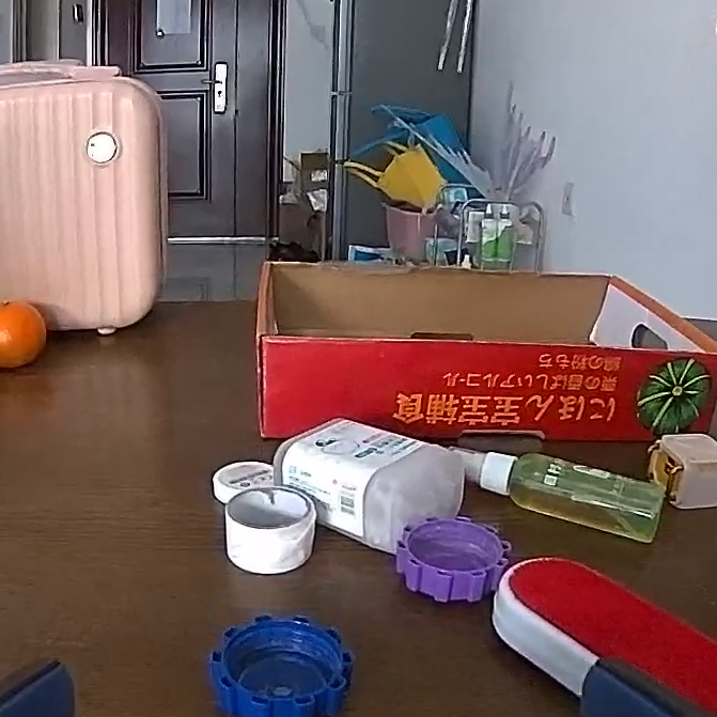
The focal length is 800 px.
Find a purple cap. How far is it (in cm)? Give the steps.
Pixel: (450, 559)
Opposite edges: (395, 560), (508, 560)
Size in pixels = 508 - 395 = 113 px
Real size ≈ 5.4 cm
Distance from the camera = focal length × real size / size in pixels = 800 × 5.4 / 113 = 38.2 cm
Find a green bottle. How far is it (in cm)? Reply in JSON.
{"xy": [581, 497], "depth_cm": 42.5}
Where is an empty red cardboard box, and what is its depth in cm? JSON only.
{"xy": [485, 388], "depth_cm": 51.7}
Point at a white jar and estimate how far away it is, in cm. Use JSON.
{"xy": [368, 484], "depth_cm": 39.2}
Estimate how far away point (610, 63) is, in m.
1.685
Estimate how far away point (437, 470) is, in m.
0.411
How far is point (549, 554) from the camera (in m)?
0.413
